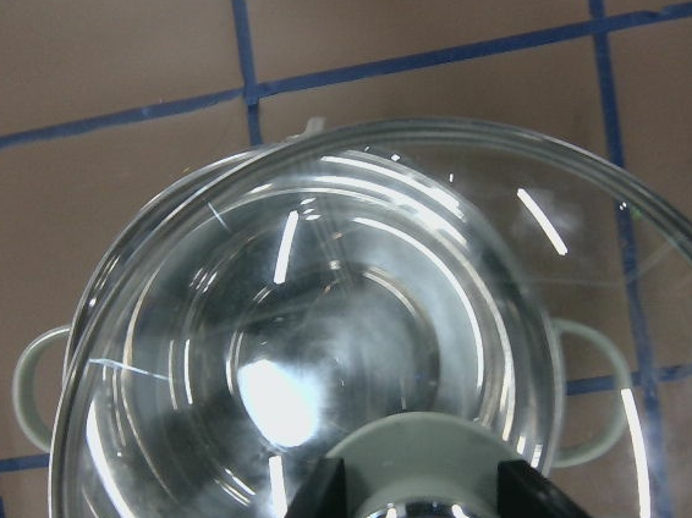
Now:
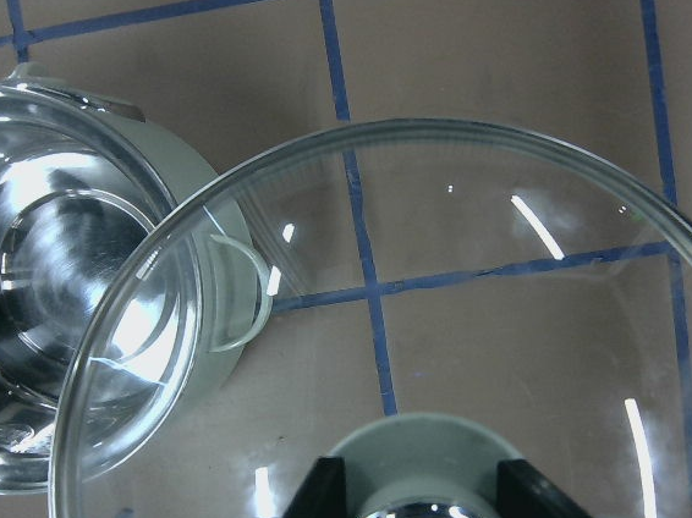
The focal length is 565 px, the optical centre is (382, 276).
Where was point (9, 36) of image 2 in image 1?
[239, 89]
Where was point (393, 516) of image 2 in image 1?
moved
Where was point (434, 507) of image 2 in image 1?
moved
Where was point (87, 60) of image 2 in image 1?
[326, 114]
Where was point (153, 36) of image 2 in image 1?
[402, 87]
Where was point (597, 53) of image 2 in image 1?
out of view
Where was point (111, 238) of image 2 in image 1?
hidden
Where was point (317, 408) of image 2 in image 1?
hidden
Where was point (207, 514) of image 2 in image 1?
out of view
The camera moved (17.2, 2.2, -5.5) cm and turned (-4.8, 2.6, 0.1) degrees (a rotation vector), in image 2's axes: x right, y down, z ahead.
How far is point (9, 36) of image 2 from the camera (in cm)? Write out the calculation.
Match in image 1: (239, 89)
Lens distortion: small
Corrected for the turn = (239, 89) rotated by (4.8, -2.6, -0.1) degrees = (206, 32)
Shift in x = 206 - 9 = 197 px
Pixels from centre = 206 - 382 = -176 px
Depth = (focal length * move right - pixels from centre * move ahead) / shift = (565 * 17.2 - (-176) * (-5.5)) / 197 = (9718 - 968) / 197 = 8750 / 197 = 44.4 cm
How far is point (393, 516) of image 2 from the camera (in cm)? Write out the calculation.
Match in image 1: it moved, so can't triangulate
Estimated depth ≈ 12.6 cm
